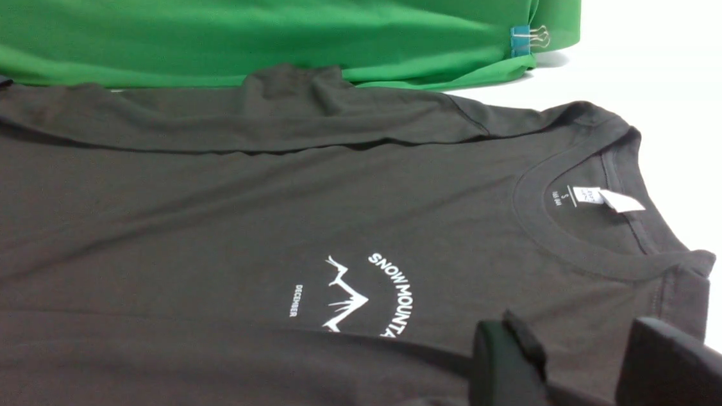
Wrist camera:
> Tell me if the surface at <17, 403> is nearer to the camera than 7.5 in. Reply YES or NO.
NO
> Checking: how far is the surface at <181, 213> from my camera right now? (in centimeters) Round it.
Looks like 45 cm.
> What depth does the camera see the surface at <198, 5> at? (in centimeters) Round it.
Estimated at 64 cm.
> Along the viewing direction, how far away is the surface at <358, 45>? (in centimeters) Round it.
Looks like 65 cm.
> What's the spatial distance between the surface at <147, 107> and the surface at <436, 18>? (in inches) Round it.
It's about 13 in.
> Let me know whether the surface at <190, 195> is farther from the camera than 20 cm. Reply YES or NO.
YES
